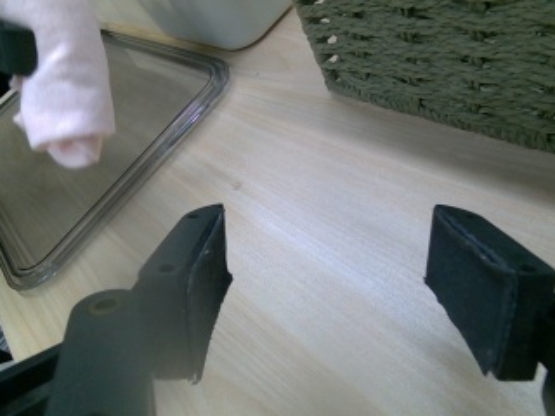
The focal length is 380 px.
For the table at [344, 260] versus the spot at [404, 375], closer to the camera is the spot at [404, 375].
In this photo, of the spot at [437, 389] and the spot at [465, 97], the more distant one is the spot at [465, 97].
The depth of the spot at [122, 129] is 29.6cm.
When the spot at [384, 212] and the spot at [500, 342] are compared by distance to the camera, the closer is the spot at [500, 342].
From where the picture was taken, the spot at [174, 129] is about 25.9cm away.
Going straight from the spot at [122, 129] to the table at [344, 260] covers 21.8cm.
